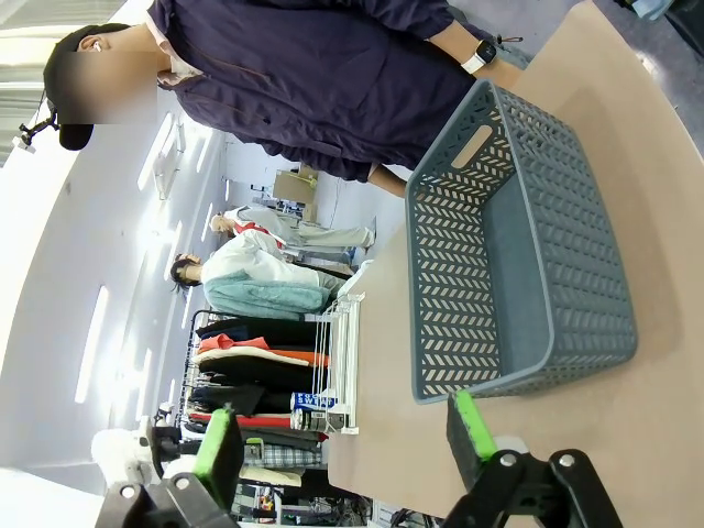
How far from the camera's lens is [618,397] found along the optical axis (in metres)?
0.337

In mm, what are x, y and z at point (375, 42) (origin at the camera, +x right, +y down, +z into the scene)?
(52, -409, 620)

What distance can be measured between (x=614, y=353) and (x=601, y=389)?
98 mm

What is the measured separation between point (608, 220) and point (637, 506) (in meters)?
0.309

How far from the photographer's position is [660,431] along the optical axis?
0.264 m

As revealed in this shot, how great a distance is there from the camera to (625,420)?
0.317m

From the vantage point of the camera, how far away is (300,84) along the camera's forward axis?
0.668 m

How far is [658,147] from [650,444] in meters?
0.297

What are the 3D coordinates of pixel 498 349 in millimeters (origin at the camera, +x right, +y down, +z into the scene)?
(213, 102, 528)

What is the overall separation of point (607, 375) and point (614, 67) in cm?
37.9

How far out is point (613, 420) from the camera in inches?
13.22

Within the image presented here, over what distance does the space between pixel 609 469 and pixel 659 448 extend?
0.074m

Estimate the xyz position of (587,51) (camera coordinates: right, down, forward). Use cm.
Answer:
(34.5, -32.1, 43.4)

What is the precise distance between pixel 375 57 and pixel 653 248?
0.540 meters

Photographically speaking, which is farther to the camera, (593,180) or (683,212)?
(593,180)

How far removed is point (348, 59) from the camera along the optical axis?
637 mm

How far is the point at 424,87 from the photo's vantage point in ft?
2.205

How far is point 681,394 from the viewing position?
0.250m

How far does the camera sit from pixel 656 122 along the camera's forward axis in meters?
0.312
